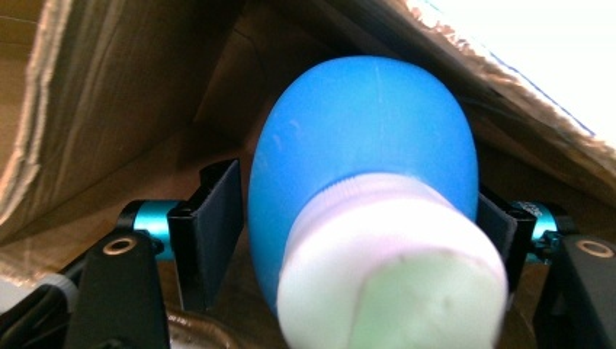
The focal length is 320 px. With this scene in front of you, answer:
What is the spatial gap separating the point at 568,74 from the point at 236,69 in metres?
0.222

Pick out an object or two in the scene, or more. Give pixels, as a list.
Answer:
- ribbed white cap (392,268)

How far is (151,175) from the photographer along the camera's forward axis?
0.445 ft

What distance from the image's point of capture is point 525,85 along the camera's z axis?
6.1cm

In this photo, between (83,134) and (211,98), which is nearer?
(83,134)

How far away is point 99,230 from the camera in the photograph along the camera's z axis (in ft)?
0.315

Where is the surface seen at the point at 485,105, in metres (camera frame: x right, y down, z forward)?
(0.038, -0.015, 0.067)

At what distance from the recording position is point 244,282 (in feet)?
0.320

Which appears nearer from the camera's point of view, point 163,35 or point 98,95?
point 98,95

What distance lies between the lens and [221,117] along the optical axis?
0.219m

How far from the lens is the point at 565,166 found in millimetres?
86

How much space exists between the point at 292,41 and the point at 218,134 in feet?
0.262

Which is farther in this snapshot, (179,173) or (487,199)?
(179,173)

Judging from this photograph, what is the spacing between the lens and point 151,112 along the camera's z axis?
0.427ft

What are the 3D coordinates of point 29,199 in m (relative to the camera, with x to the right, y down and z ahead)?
(-0.067, 0.006, 0.076)

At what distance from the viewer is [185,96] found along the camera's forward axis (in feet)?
0.554

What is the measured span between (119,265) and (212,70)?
0.550ft

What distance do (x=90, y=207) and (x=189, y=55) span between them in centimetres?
7.9
